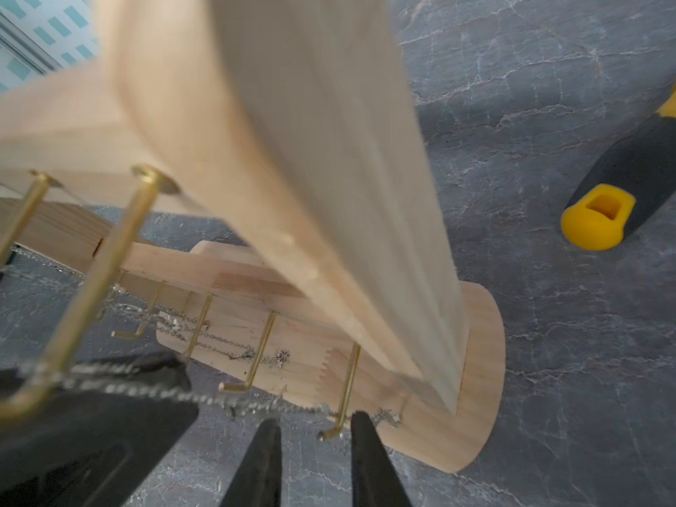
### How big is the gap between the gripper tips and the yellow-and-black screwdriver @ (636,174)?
18.2 cm

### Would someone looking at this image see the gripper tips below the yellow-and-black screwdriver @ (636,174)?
yes

